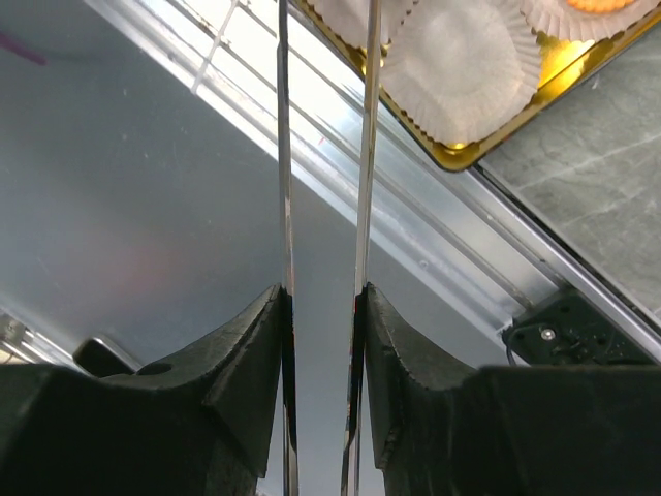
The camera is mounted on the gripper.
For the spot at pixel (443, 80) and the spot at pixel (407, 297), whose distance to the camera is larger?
The spot at pixel (407, 297).
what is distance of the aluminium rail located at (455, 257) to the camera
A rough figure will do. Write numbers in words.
Thirty-one centimetres.
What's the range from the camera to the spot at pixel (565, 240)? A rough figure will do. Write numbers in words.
Twenty-eight centimetres.
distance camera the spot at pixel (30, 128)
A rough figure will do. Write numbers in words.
Thirty-six centimetres.
